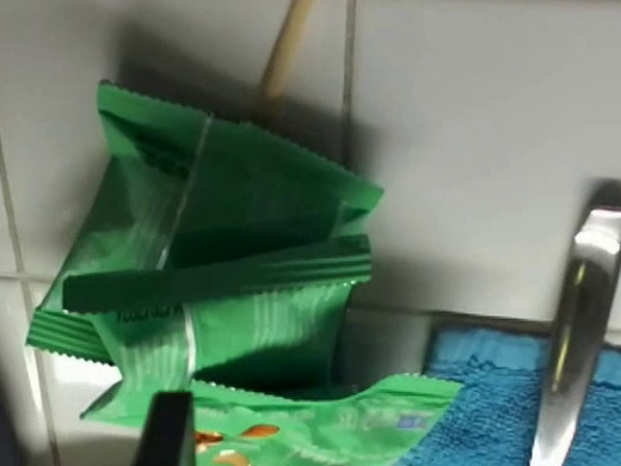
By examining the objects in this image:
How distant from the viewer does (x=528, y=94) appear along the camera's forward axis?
9.86 inches

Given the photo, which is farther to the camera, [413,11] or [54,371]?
[54,371]

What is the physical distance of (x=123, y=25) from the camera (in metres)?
0.26

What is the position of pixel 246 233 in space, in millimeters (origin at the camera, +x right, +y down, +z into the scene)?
(-18, 0, 250)

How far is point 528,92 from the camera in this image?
9.85 inches

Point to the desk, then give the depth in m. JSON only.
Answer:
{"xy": [548, 91], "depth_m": 0.249}

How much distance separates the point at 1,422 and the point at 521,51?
0.743 ft

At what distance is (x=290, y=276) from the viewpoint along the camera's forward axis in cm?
23.9

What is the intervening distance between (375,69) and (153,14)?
0.07 metres

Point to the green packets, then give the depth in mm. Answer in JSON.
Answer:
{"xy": [238, 342], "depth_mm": 240}

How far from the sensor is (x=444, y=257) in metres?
0.28

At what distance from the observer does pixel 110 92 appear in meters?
0.24

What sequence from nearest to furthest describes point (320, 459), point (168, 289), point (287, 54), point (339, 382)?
1. point (168, 289)
2. point (287, 54)
3. point (320, 459)
4. point (339, 382)

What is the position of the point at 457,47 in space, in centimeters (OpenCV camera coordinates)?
(4.0, -5.0, 24.7)

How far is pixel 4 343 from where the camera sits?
319 millimetres

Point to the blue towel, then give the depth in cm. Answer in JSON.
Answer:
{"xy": [489, 415], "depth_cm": 29.9}

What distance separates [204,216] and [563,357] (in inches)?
4.84

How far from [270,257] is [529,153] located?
0.266 feet

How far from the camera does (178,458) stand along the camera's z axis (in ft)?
0.42

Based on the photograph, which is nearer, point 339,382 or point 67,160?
point 67,160
